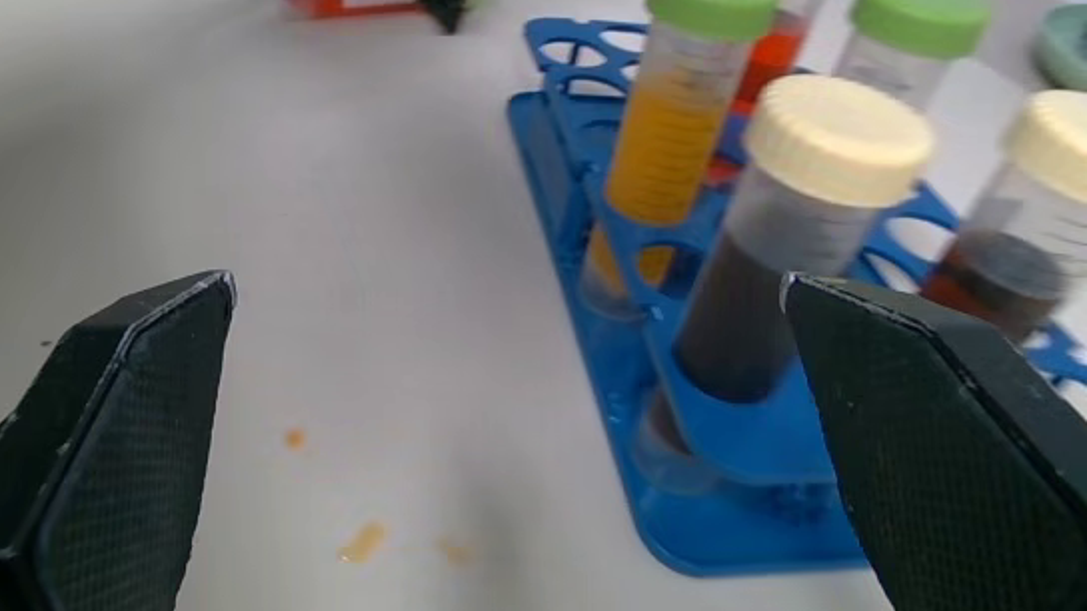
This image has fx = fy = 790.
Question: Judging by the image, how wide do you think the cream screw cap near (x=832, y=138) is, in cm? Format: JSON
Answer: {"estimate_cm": 3.3}

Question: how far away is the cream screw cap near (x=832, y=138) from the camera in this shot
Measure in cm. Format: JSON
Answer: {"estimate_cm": 15.3}

